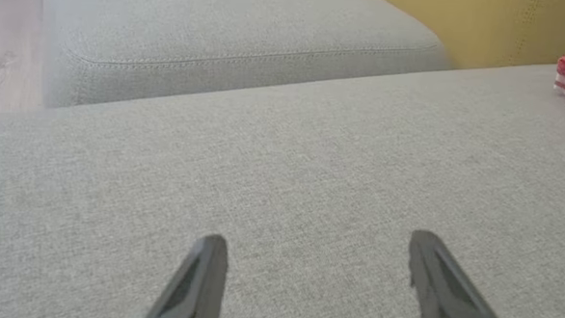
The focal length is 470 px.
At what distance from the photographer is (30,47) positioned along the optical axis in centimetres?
150.4

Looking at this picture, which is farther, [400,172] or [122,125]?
[122,125]

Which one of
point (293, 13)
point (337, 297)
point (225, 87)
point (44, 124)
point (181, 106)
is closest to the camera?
point (337, 297)

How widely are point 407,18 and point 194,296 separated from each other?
759 mm

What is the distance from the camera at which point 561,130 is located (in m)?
0.350

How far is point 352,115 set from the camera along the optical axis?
35.1cm

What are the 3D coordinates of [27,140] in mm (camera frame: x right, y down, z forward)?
(-157, -11, 302)

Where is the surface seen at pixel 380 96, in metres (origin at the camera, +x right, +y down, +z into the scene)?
(0.081, -0.051, 0.393)

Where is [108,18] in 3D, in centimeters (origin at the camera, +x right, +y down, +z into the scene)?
(-21.4, -17.3, 61.5)

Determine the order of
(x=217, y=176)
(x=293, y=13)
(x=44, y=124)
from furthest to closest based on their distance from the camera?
(x=293, y=13), (x=44, y=124), (x=217, y=176)

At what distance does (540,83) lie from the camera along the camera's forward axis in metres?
0.461

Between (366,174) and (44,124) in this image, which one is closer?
(366,174)

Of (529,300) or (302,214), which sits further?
(302,214)

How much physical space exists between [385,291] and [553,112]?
28.3 centimetres

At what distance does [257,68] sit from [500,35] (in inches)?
14.69

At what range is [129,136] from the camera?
12.12 inches

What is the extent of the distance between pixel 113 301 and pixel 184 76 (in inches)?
16.21

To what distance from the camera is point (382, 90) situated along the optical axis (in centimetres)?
40.9

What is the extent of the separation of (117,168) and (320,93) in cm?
18.5

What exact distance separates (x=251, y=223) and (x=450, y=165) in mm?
136

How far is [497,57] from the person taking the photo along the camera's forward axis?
2.312 feet

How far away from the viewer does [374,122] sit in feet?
1.110

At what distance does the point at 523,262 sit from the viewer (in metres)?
0.217
